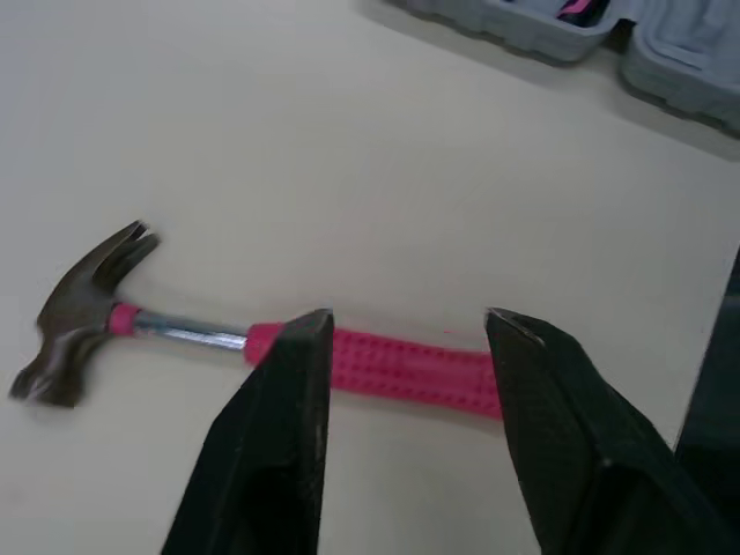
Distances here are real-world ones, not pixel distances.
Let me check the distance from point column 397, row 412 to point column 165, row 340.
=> ~3.6 inches
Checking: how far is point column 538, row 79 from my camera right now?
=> ~8.2 inches
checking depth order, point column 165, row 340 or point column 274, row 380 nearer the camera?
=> point column 274, row 380
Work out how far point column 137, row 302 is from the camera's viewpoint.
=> ~7.2 inches
